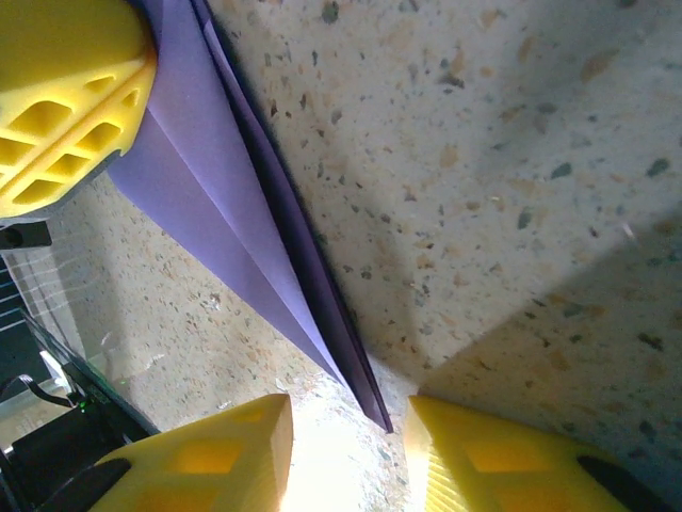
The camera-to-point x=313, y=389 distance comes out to 11.6 centimetres.
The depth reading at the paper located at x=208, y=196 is 11.0 centimetres.
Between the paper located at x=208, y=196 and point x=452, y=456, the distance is 8.4 centimetres.
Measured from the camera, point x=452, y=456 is 6.4 centimetres away.
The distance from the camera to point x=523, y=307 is 6.4 centimetres.
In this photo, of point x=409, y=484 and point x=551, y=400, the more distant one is point x=409, y=484.
